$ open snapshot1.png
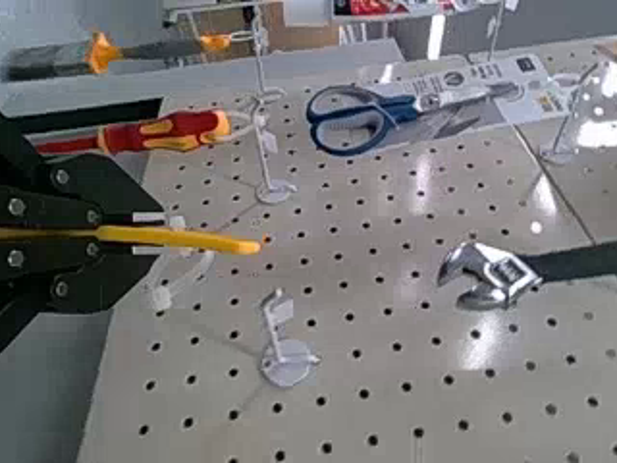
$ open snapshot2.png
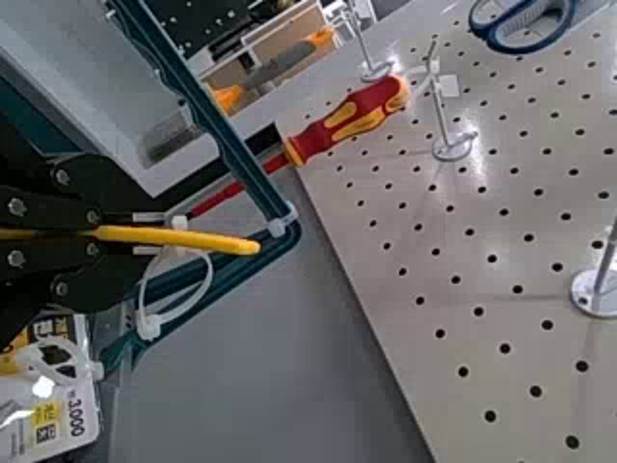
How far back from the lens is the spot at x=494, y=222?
That's 29.8 centimeters.
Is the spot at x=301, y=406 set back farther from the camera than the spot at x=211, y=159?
Nope
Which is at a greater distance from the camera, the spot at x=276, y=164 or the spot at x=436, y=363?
The spot at x=276, y=164 is the farther one.
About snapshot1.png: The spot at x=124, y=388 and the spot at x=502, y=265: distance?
Just about 26.0 centimeters.
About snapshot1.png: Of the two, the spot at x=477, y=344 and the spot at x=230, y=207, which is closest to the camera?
The nearer one is the spot at x=477, y=344.
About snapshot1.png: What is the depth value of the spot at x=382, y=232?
Looks like 36.0 centimeters.
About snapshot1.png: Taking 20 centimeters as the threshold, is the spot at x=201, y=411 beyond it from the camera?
Yep
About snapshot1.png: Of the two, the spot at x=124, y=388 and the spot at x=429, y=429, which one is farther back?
The spot at x=124, y=388 is further away.
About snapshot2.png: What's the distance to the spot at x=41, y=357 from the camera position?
Around 20.0 centimeters.
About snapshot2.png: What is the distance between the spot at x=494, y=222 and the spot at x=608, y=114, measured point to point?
Roughly 12.7 centimeters.
